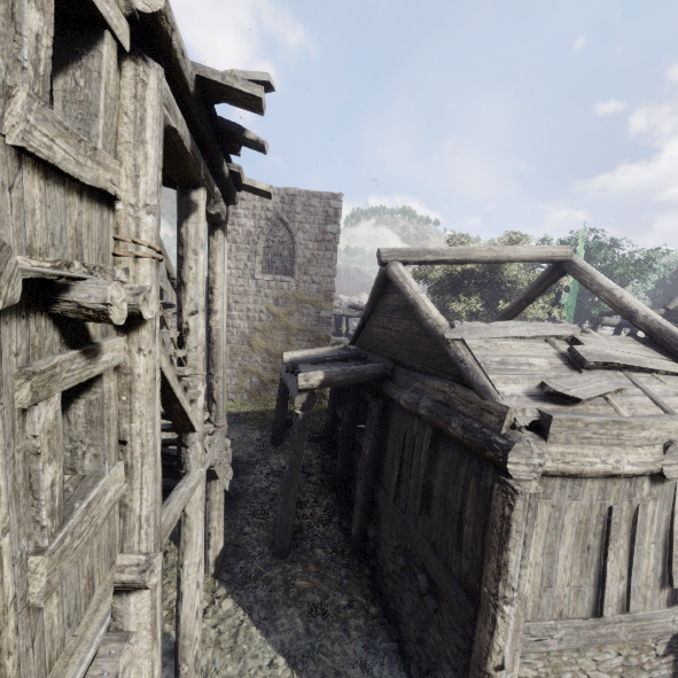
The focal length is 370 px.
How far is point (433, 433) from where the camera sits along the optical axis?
6693 mm

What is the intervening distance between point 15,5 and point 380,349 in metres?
8.88

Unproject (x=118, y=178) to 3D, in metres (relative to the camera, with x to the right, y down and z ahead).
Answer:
(-2.03, -1.47, 3.39)

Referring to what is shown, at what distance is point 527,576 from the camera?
4640 mm

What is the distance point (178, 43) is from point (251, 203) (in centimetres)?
1504

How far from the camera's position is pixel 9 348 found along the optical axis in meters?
2.14

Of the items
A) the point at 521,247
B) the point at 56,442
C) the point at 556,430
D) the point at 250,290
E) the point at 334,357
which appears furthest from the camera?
the point at 250,290

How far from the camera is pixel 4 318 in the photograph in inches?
82.3

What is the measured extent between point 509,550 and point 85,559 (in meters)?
4.68

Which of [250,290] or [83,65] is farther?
[250,290]

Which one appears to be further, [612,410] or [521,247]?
[521,247]

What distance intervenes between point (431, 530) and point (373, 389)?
4398 mm

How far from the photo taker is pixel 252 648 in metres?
6.96

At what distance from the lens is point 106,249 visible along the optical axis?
338cm

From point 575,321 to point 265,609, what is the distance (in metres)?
33.0

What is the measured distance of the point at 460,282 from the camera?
2711cm

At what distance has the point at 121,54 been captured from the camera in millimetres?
3481

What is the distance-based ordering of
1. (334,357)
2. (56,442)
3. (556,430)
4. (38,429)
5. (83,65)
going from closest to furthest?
(38,429) < (56,442) < (83,65) < (556,430) < (334,357)

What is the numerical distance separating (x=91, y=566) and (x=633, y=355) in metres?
8.48

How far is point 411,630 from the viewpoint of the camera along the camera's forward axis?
6.72 m

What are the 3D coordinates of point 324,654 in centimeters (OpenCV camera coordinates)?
(-29, 613, 693)

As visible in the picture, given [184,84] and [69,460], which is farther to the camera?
[184,84]

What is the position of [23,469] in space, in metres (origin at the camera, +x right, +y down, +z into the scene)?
(-1.99, 0.82, 2.25)
